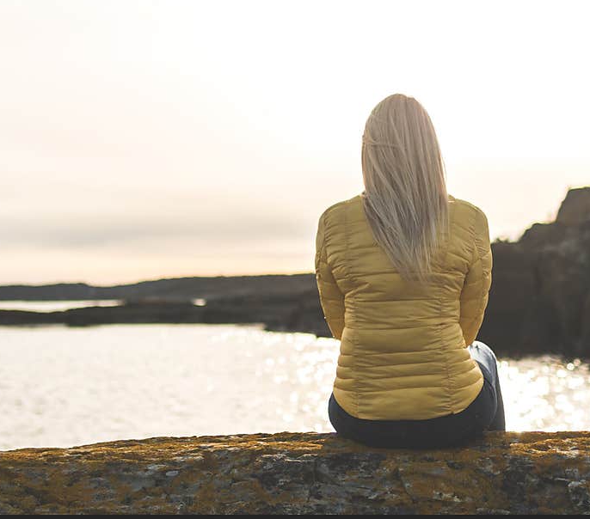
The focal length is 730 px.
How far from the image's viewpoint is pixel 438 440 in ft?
13.3

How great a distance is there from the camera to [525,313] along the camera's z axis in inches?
2006

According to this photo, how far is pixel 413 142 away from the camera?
410cm

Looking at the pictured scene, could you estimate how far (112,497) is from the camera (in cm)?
358

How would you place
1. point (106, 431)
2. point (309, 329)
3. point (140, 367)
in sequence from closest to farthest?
point (106, 431)
point (140, 367)
point (309, 329)

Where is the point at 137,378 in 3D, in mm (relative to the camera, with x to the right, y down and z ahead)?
(-9951, 7506, 45992)

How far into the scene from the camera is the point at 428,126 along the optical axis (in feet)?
13.7

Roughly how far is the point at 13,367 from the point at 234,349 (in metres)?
21.8

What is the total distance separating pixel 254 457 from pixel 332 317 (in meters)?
1.13

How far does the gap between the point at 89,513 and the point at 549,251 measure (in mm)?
50033

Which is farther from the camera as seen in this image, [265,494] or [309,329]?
[309,329]

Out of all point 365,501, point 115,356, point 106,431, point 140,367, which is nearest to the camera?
point 365,501

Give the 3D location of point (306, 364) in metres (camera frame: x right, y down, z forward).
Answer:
(0.87, 7.98, 55.77)

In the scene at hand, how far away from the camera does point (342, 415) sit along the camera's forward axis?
4.28 m

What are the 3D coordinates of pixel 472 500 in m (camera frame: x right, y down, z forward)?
(0.85, 1.16, 3.57)

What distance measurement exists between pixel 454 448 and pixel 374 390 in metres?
0.53

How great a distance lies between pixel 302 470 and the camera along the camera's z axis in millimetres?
3774

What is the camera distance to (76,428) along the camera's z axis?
27.6m

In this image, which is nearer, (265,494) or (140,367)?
(265,494)

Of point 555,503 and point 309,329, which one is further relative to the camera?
point 309,329

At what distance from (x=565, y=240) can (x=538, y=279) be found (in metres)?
3.80
